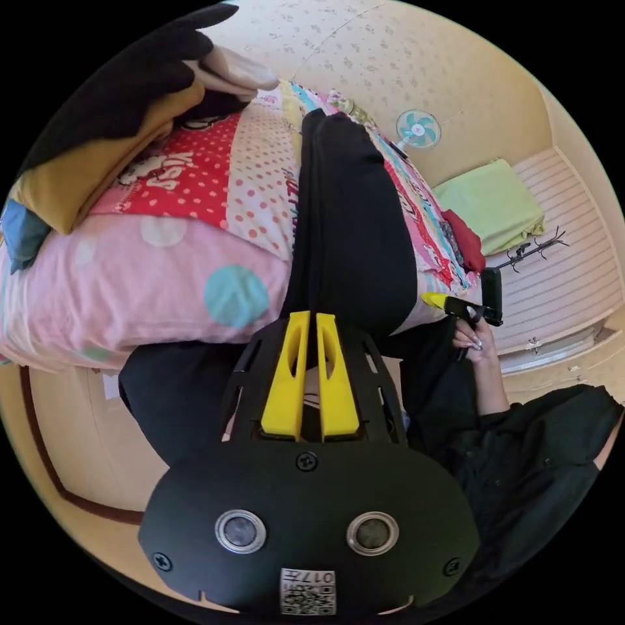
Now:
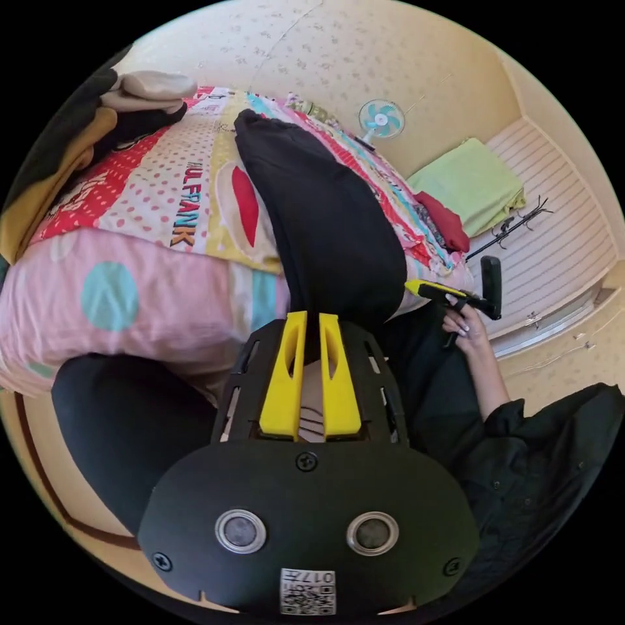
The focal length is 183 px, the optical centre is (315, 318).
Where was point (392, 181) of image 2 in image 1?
[423, 195]
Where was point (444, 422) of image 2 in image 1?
[447, 417]
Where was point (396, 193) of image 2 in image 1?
[426, 208]
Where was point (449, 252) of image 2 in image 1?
[466, 271]
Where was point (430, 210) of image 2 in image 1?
[454, 229]
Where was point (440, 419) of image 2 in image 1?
[444, 414]
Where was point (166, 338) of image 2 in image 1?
hidden
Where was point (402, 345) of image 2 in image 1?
[417, 350]
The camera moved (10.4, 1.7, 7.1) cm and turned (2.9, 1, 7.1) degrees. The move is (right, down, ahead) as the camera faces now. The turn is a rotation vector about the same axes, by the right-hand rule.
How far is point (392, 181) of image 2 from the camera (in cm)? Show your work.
In image 1: (423, 195)
Lens distortion: too large to triangulate
Depth ≈ 86.2 cm
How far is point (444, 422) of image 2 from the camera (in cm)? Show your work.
In image 1: (447, 417)
Lens distortion: too large to triangulate
Depth ≈ 30.1 cm
